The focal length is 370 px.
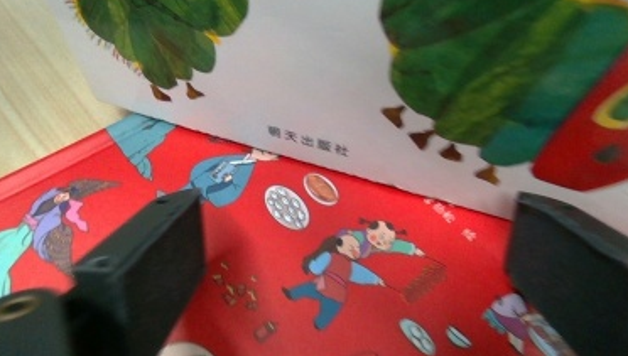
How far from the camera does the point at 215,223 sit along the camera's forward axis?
4.22 inches

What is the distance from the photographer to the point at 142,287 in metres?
0.062

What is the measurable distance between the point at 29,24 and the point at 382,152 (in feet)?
0.622

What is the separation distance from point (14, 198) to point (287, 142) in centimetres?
8.6

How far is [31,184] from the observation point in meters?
0.116

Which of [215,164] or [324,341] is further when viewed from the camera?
[215,164]

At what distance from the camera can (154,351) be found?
0.066 meters

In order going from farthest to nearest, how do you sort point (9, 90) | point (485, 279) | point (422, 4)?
point (9, 90)
point (485, 279)
point (422, 4)

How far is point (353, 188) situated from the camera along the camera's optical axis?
4.45 inches

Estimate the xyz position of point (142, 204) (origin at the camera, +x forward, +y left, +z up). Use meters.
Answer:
(0.111, 0.051, -0.008)

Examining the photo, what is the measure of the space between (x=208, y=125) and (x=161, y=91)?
18mm

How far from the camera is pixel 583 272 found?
0.203ft

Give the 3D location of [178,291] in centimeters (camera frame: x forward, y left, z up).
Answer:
(7.5, 2.8, -2.3)

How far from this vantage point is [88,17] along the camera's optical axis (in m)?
0.106

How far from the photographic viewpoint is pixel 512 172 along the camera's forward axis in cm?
8.7

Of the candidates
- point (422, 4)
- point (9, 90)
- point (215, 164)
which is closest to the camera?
point (422, 4)

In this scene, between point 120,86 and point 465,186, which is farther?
point 120,86

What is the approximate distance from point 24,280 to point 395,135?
0.106 meters

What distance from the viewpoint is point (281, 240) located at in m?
0.104

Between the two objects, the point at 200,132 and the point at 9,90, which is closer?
the point at 200,132

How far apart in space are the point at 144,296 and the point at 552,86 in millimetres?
87

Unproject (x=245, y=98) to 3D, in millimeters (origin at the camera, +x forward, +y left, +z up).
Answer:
(106, 20, 23)

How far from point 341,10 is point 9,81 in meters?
0.158
